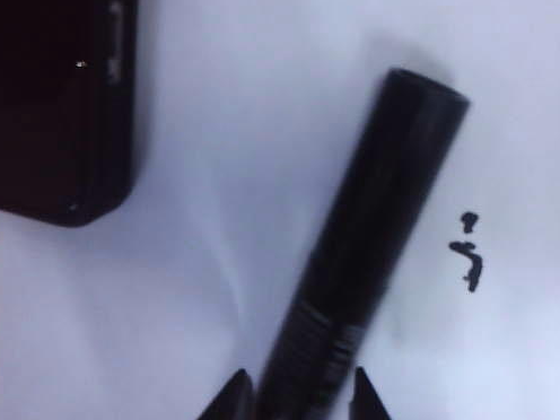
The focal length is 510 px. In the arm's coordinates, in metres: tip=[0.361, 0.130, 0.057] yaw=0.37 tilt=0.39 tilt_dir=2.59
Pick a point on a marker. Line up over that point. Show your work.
Marker: pixel (365, 256)
Going straight down, the gripper lands at: (318, 353)
Offset right in the image ≈ 0.009 m
Offset up in the image ≈ 0.021 m
Image right, in the arm's axes = (cos(yaw), sin(yaw)) = (cos(0.37), sin(0.37)) = (0.932, 0.362)
Image up, in the arm's axes = (-sin(yaw), cos(yaw)) = (-0.362, 0.932)
Move = offset right × image right + offset up × image up = 0.009 × (0.932, 0.362) + 0.021 × (-0.362, 0.932) = (0.001, 0.023) m
New position = tip + move = (0.361, 0.130) + (0.001, 0.023) = (0.362, 0.153) m
Length of the move = √(0.001² + 0.023²) = 0.023 m
Already lined up (within 0.02 m)? 0.023 ≥ 0.02, so no
